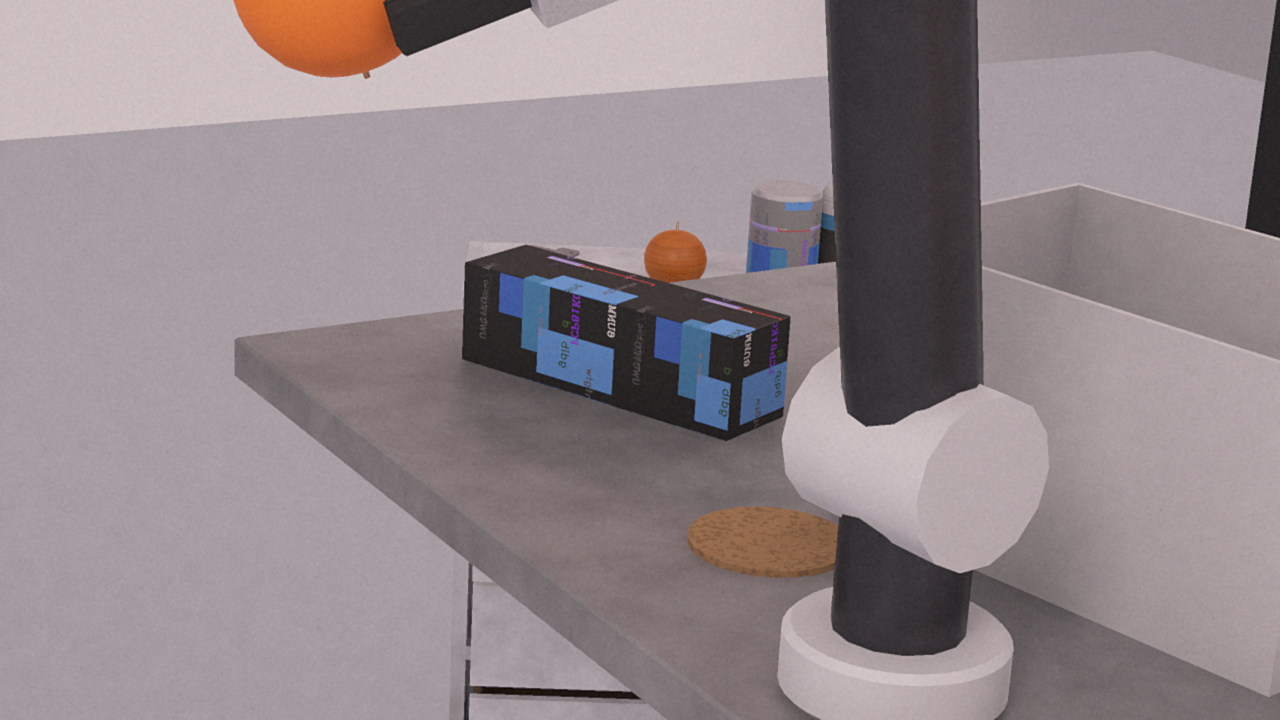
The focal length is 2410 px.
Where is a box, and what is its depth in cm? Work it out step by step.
Location: (626, 340)
Edge pixels: (464, 299), (785, 385)
Size in the image = sqrt((785 - 464)^2 + (385 - 299)^2) = 332 px
Real size: about 22.9 cm
Distance from the camera = focal length * real size / size in the image = 2410 * 22.9 / 332 = 166.2 cm
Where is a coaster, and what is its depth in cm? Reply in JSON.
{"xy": [765, 541], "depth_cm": 134.6}
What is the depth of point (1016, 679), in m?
1.205
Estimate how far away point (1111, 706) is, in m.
1.182
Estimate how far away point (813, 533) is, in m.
1.360
